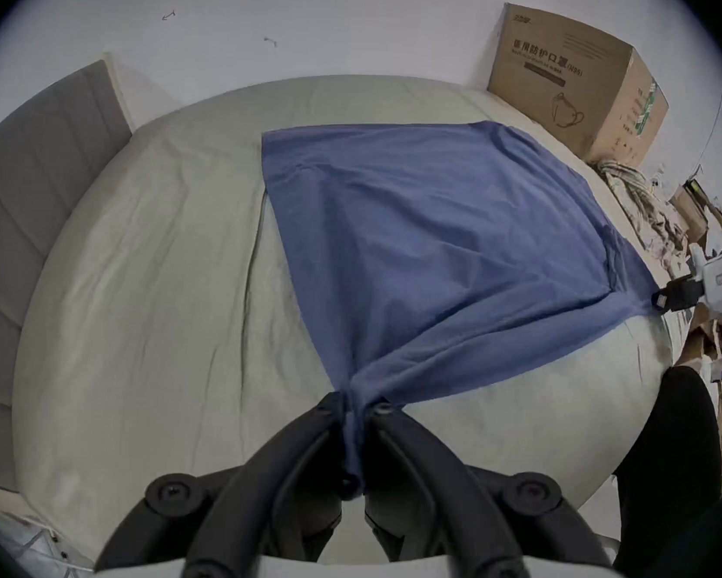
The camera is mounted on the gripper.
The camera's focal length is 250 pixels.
Please tell me the depth of point (541, 260) as seen from the camera. Depth: 24.2 cm.
Please tell me the depth of point (263, 226) as seen from the camera. Depth: 24.2 cm.
Please tell me the depth of point (520, 333) as seen from the camera. Depth: 18.3 cm.
